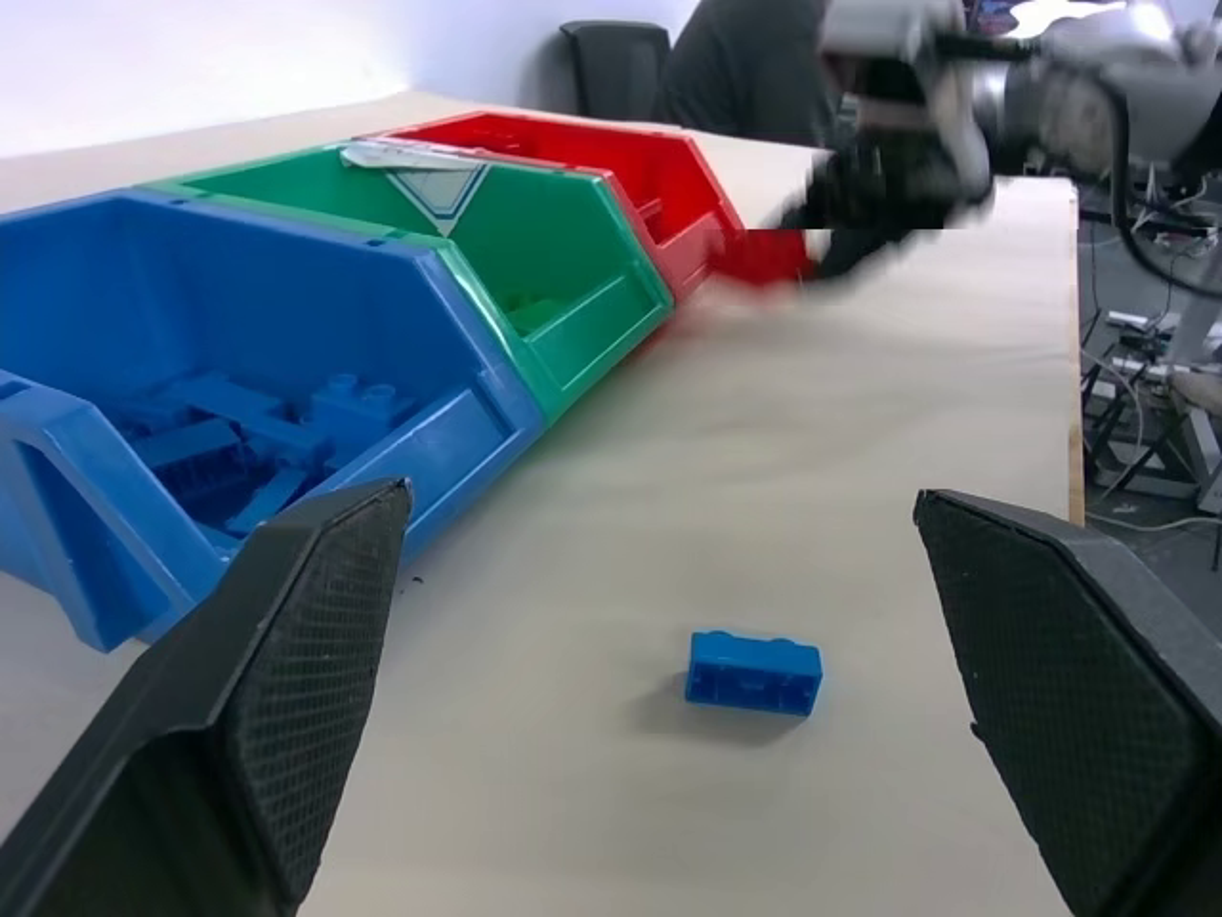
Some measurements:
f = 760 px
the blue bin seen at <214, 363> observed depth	29.0 centimetres.
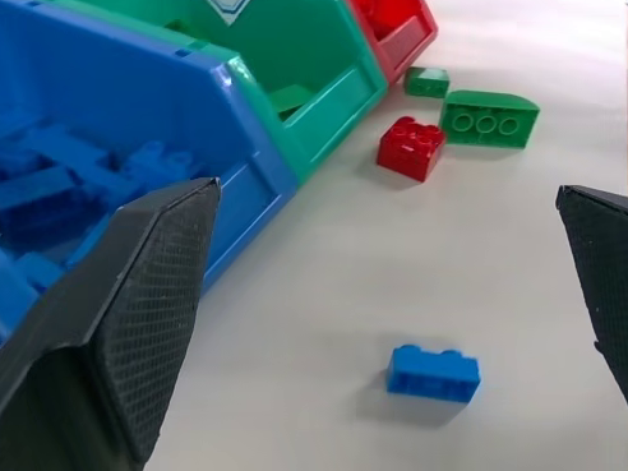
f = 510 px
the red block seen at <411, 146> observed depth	30.0 centimetres.
